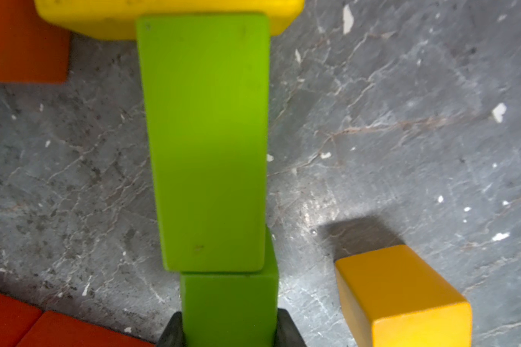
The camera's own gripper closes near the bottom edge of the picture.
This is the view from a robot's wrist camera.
EE vertical move in image to aim at the orange-yellow cube @ 405,311: up
fingertip-to-green block @ 232,345 distance: 1.4 cm
the orange-yellow cube @ 405,311 distance from viewpoint: 7.6 cm
TCP lateral offset to the orange-yellow cube @ 405,311: 5.2 cm right
